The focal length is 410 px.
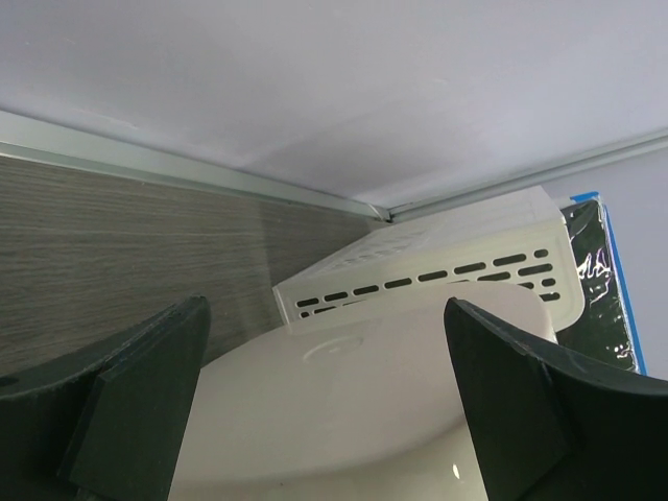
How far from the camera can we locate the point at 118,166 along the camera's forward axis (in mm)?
310

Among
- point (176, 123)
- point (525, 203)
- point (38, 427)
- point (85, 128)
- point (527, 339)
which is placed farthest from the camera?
point (525, 203)

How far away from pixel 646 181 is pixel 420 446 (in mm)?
790

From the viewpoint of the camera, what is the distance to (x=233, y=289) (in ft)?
1.218

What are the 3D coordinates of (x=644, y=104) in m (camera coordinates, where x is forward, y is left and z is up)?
(0.518, -0.396, 0.189)

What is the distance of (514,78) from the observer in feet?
1.195

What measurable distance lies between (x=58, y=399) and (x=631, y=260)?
0.857 m

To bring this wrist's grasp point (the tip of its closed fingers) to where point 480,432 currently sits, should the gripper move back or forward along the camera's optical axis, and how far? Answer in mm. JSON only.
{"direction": "back", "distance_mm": 36}

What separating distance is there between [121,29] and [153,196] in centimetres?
13.3

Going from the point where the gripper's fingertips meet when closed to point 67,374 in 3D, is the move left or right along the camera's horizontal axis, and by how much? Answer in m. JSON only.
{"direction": "left", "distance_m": 0.047}

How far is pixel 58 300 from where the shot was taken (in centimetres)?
23.7

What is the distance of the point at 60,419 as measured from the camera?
0.068 meters

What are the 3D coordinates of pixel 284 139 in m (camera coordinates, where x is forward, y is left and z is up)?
(0.400, 0.049, 0.111)

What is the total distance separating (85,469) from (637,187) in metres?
0.867

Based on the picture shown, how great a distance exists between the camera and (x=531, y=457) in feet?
0.277

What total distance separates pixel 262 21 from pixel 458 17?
12.5cm

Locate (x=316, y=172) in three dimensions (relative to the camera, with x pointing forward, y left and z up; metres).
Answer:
(0.518, 0.023, 0.101)

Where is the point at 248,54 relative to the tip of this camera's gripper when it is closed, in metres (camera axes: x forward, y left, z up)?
(0.104, 0.050, 0.141)

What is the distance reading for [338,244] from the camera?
0.593 meters

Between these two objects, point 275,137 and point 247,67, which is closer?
point 247,67

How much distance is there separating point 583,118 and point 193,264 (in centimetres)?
50.7

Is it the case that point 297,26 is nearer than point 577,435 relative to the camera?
No

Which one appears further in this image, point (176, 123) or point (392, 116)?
point (392, 116)

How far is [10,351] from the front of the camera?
21.0cm

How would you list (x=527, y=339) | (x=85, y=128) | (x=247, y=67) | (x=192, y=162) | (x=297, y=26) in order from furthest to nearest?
1. (x=192, y=162)
2. (x=85, y=128)
3. (x=247, y=67)
4. (x=297, y=26)
5. (x=527, y=339)

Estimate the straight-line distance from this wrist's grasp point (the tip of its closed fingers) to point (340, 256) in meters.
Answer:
0.363

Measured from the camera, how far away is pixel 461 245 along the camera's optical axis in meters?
0.342
